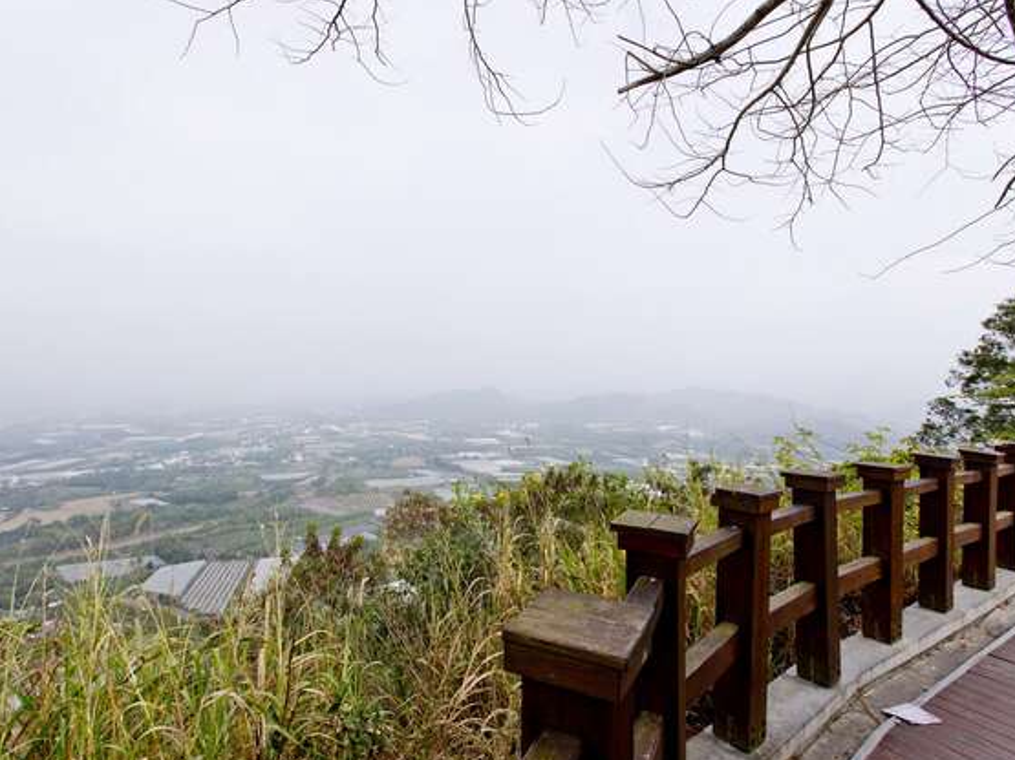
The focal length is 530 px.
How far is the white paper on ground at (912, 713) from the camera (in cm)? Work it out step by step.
Edge pixels: (891, 707), (940, 722)
True span ≈ 20.2 cm
Apparent span = √((940 − 891)² + (722 − 707)²) = 51 px
Depth = focal length × true span / apparent span = 530 × 20.2 / 51 = 209.9 cm
